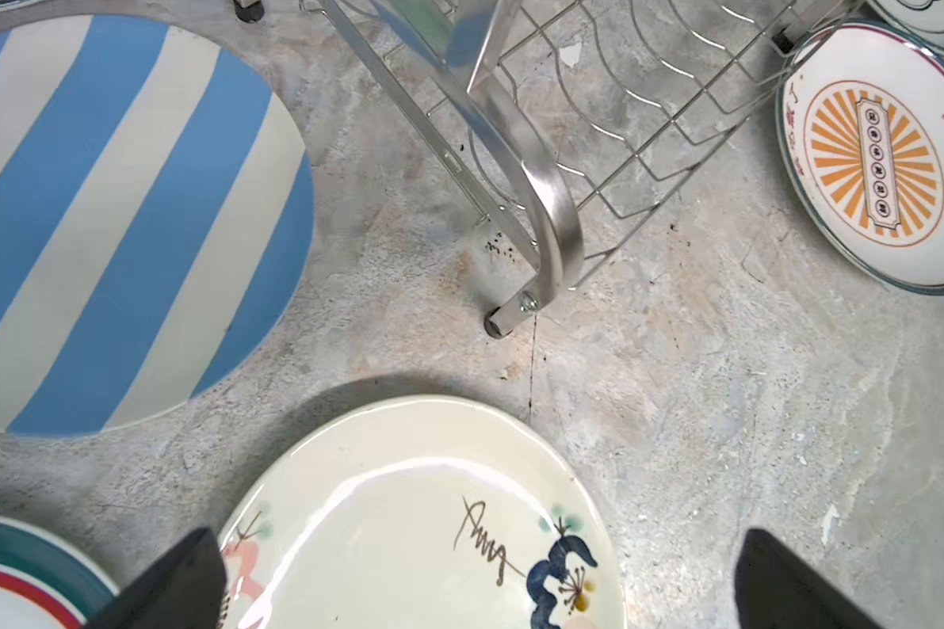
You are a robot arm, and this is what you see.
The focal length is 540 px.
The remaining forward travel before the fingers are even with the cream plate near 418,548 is 11 centimeters.
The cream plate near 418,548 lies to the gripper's left.
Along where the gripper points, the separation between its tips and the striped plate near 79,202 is 19 centimeters.
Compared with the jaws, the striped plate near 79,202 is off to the left.
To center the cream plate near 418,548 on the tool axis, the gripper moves 3 centimeters to the left and 15 centimeters down.
